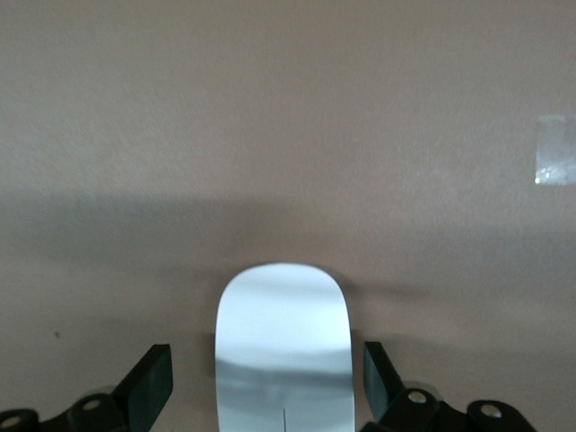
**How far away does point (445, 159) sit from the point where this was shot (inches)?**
6.0 in

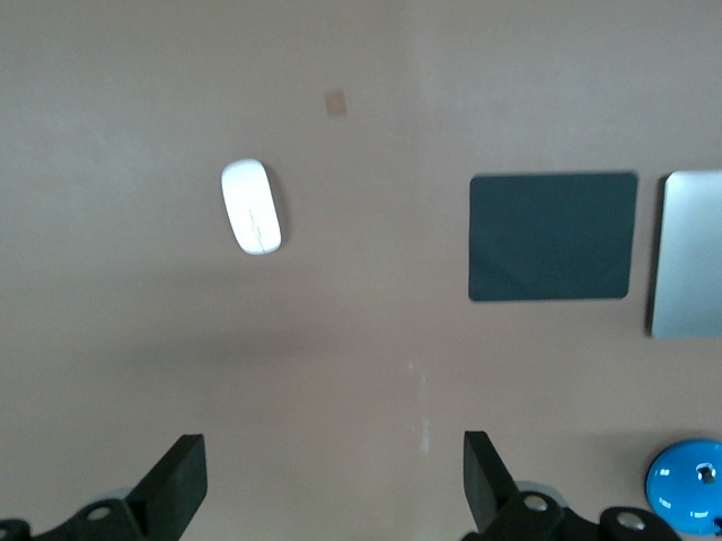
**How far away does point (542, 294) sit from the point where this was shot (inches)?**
22.2 in

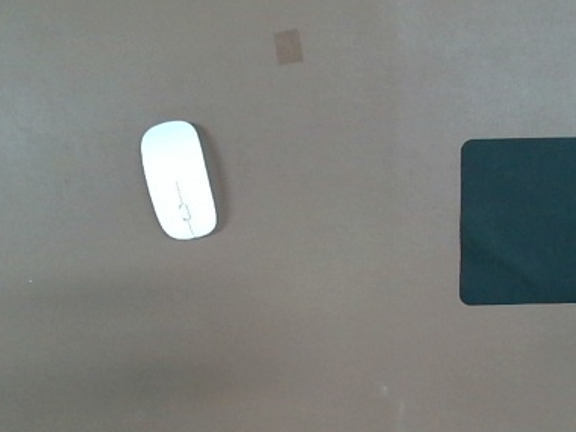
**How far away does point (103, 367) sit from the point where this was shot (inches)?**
24.1 in

